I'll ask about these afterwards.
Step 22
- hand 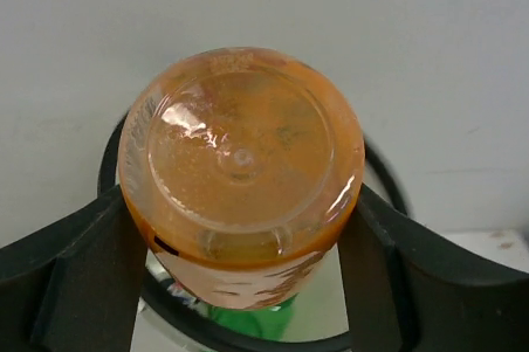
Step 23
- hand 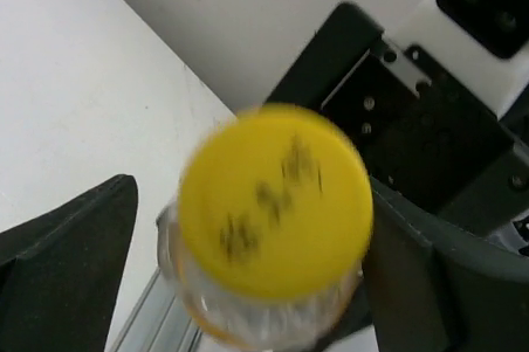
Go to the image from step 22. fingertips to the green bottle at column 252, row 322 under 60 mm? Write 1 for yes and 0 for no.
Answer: 0
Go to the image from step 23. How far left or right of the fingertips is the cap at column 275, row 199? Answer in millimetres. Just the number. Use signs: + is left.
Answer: -9
